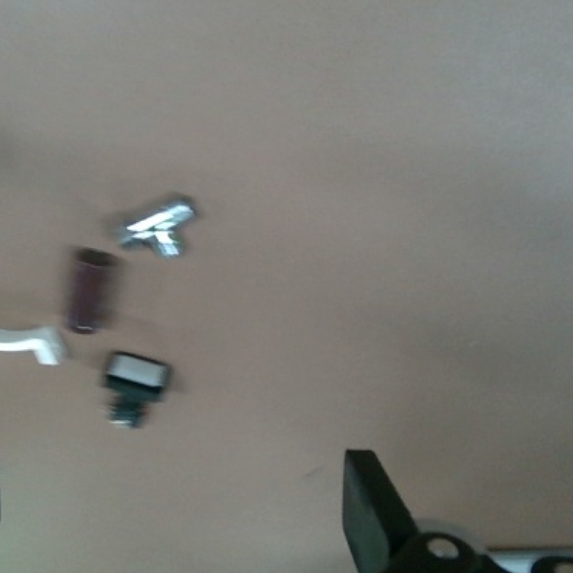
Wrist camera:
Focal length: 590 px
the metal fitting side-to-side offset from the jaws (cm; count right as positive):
-3
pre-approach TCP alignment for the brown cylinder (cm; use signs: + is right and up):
-8, 2
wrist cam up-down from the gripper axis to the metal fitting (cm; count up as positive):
6
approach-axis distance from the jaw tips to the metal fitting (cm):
27
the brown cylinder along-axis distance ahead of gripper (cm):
29
